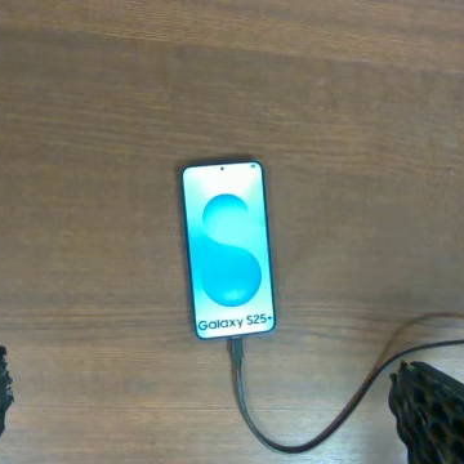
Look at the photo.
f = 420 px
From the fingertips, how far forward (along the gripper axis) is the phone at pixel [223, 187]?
0.289 meters

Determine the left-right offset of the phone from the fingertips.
right by 0.014 meters

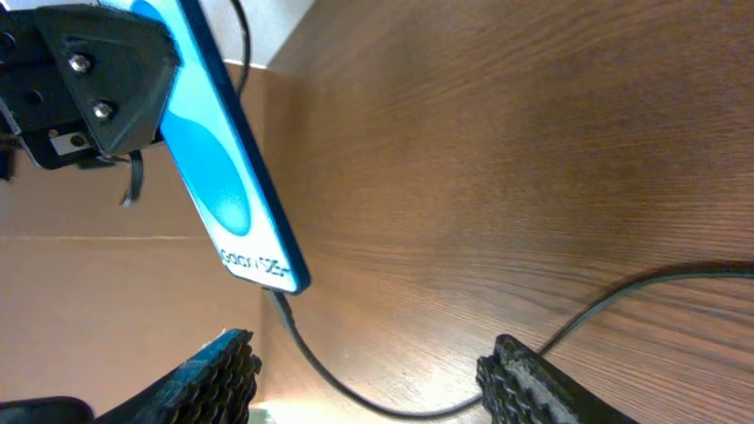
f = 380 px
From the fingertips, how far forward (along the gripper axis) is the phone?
0.078 meters

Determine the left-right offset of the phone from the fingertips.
left by 0.067 meters

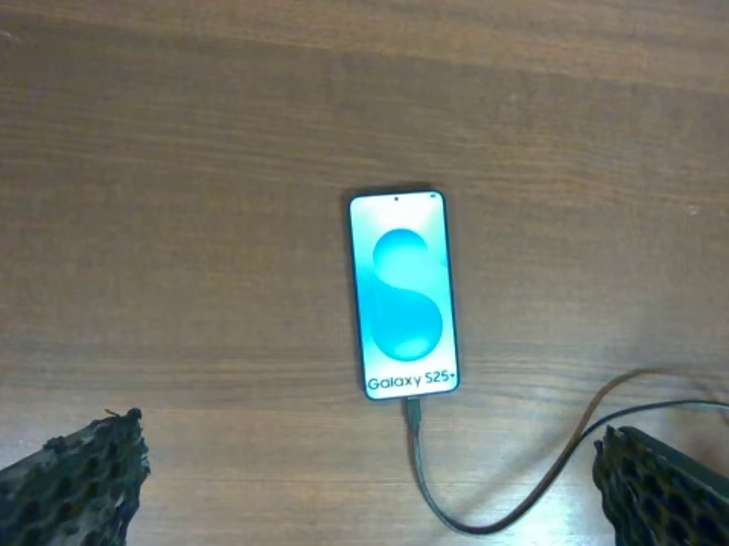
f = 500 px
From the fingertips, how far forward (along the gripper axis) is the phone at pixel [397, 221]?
0.289 meters

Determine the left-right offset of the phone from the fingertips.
right by 0.014 meters

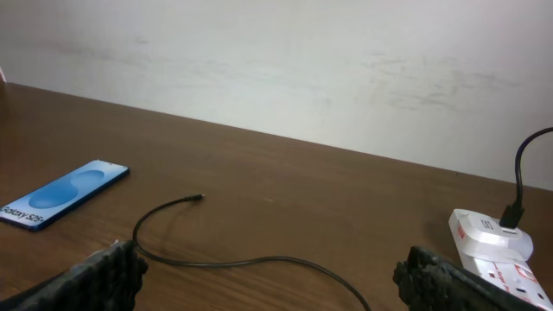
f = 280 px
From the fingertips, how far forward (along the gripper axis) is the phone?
0.216 meters

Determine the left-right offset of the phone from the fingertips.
left by 0.309 meters

